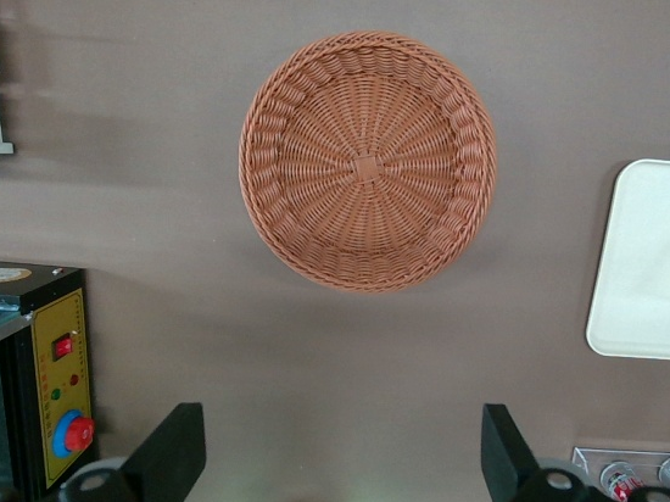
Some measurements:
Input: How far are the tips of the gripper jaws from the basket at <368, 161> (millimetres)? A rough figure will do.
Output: 447 mm
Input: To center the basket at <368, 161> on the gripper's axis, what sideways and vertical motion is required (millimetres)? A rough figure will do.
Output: 2 mm left, 102 mm up
